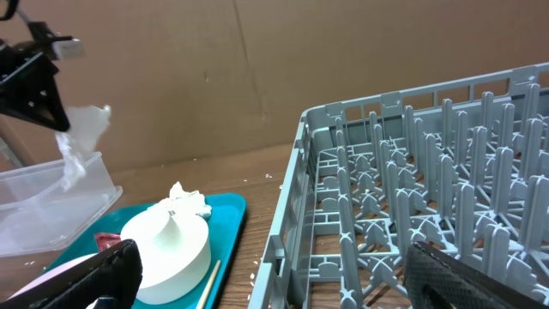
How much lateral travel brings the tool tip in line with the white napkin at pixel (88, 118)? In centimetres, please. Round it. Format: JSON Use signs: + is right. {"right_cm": -28}
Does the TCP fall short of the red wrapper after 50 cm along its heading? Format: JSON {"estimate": false}
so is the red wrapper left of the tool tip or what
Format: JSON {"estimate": true}
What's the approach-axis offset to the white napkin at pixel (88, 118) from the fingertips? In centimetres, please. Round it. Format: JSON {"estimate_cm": 33}
